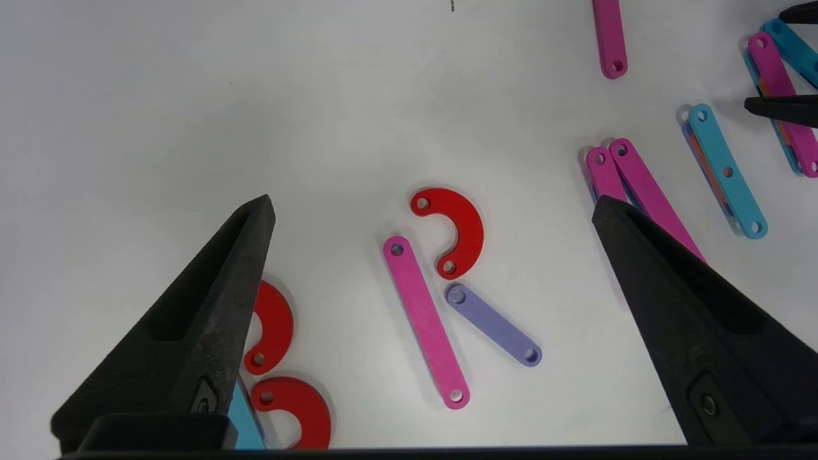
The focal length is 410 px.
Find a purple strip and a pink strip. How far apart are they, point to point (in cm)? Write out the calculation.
Purple strip: at (494, 325), depth: about 30.6 cm
Pink strip: at (425, 322), depth: about 29.3 cm
Difference across the image: about 5.2 cm
Depth difference = 30.6 - 29.3 = 1.3 cm
Distance = sqrt(difference across the image^2 + depth difference^2) = sqrt(5.2^2 + 1.3^2) = 5.4 cm
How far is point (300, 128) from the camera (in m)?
0.301
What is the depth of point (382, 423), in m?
0.298
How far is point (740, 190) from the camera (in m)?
0.329
